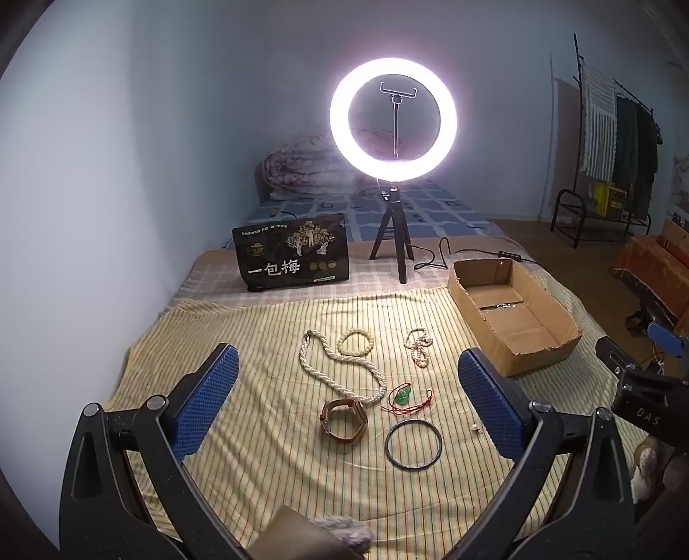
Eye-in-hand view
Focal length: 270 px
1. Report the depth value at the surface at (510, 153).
159.1 centimeters
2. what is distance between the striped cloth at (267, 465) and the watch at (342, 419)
11.3 centimeters
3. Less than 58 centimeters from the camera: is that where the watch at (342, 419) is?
Yes
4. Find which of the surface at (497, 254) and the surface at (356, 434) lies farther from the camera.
The surface at (497, 254)
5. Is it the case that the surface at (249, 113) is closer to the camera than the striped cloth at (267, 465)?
No
